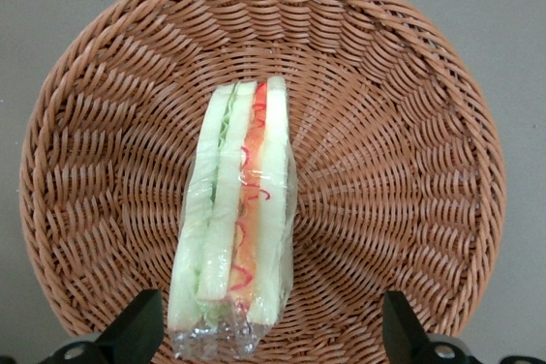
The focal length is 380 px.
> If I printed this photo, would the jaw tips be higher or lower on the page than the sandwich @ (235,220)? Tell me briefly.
In the photo, the jaw tips appear lower than the sandwich @ (235,220).
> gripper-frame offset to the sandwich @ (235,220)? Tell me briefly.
Move 2 cm left, 3 cm up and 2 cm forward.
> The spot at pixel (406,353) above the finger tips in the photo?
No.
